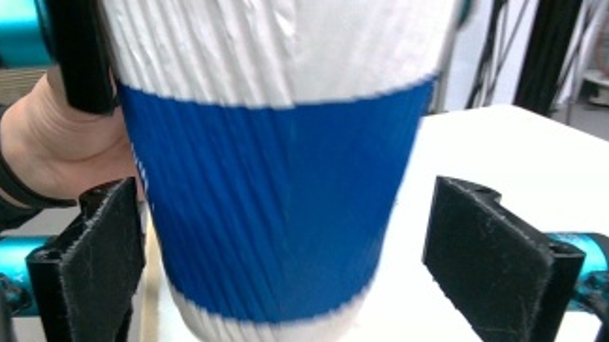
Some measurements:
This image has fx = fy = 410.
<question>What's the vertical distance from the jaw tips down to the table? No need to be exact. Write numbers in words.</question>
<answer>One hundred fifty-four millimetres.</answer>
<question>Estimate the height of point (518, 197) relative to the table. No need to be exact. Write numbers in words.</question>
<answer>Zero millimetres.</answer>
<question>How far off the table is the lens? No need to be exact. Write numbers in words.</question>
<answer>Two hundred twenty millimetres.</answer>
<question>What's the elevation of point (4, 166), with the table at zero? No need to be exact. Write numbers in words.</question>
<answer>One hundred forty millimetres.</answer>
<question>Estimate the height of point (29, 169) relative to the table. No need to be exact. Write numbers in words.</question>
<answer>One hundred forty millimetres.</answer>
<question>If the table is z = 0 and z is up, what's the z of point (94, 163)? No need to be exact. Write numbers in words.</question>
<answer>One hundred forty-four millimetres.</answer>
